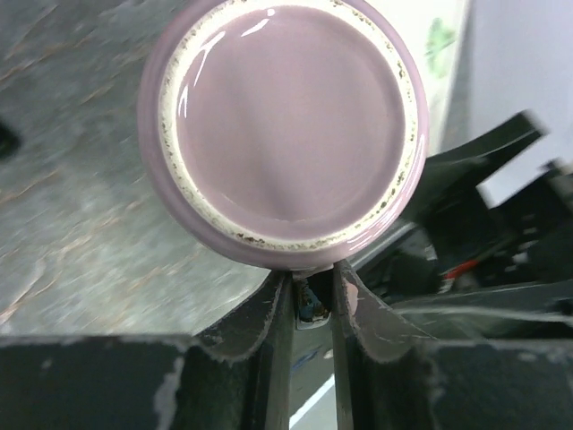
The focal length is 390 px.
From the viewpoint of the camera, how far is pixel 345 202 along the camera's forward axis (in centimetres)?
10.5

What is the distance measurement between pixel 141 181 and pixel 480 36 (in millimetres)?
552

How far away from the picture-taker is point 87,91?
0.217m

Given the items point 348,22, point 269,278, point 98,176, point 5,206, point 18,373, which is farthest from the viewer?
point 98,176

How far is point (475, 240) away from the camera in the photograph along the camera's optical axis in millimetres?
227

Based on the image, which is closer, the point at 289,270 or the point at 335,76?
the point at 335,76

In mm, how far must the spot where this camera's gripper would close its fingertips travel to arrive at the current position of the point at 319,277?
25

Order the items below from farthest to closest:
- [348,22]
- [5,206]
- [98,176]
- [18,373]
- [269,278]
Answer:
[98,176]
[5,206]
[269,278]
[348,22]
[18,373]

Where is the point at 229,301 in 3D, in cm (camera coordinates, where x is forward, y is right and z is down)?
(31.3, -4.5, 6.9)

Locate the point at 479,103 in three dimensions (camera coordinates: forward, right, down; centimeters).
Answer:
(59.5, 30.9, -17.9)

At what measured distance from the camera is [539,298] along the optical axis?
159 mm

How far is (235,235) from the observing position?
0.103 meters

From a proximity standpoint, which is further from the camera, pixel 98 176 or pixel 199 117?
pixel 98 176

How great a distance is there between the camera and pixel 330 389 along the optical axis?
434 millimetres

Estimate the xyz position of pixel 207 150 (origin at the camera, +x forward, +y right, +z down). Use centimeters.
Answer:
(10.1, -2.0, -1.6)

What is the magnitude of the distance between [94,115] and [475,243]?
23.2cm

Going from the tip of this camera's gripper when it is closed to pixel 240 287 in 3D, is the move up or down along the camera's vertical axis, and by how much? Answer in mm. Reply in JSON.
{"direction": "down", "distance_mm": 39}

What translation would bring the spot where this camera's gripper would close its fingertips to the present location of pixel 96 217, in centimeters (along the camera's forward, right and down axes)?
(8.3, -12.0, -1.8)

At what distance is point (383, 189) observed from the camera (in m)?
0.105

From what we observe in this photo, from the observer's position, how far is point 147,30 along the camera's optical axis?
0.233m

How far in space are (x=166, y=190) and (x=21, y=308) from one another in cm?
16.6

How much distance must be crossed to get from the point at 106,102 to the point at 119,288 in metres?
0.111

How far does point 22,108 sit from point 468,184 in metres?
0.250

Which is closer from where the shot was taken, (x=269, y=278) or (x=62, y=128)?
(x=269, y=278)

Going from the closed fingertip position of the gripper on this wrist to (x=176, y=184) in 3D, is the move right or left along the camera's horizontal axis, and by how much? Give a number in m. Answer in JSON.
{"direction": "left", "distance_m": 0.038}

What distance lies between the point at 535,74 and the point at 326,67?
1.901 feet

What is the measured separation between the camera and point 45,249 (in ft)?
0.711
